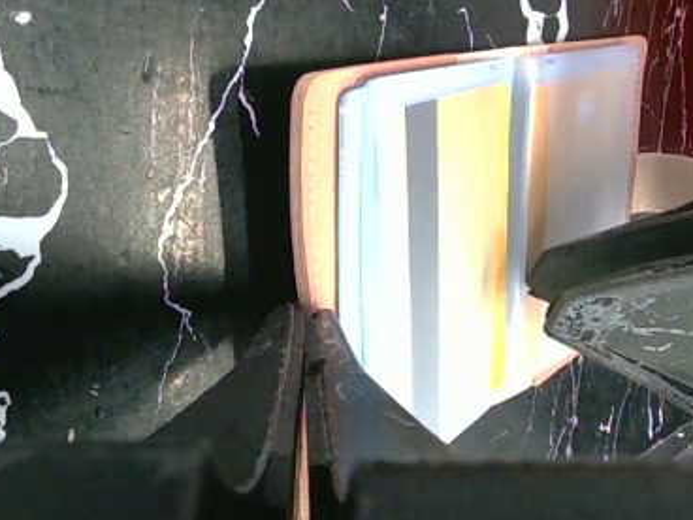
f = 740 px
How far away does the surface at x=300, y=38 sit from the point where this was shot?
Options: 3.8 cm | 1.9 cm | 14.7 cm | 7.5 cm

14.7 cm

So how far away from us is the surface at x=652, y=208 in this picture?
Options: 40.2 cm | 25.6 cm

25.6 cm

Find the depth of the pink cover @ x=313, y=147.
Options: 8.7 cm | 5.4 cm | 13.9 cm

13.9 cm

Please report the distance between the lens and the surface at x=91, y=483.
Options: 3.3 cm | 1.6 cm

3.3 cm

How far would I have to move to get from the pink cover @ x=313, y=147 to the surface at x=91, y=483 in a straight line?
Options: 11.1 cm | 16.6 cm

11.1 cm

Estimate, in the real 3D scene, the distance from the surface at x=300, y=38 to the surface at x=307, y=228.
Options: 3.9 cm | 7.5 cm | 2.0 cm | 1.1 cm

3.9 cm

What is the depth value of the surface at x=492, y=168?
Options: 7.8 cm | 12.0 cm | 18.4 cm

18.4 cm

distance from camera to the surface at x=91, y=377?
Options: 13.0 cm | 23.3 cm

13.0 cm

